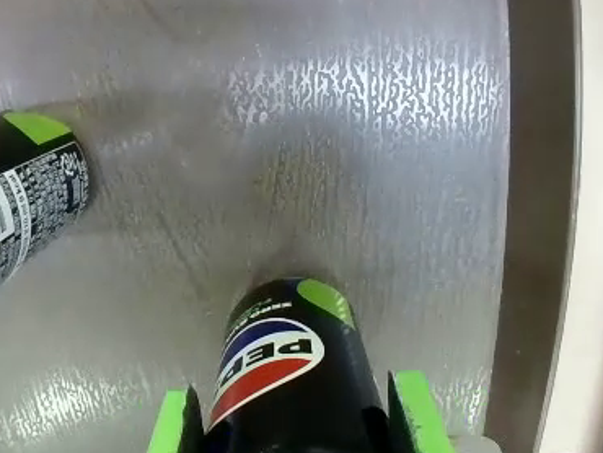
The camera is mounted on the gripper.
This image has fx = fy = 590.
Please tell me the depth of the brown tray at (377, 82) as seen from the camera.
8.2 inches
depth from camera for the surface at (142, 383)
9.5 inches
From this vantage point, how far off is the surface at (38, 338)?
9.3 inches
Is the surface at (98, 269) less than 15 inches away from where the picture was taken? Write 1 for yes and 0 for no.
1
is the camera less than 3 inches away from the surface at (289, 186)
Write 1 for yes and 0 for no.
0
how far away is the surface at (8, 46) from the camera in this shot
7.9 inches
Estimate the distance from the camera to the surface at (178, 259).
8.9 inches
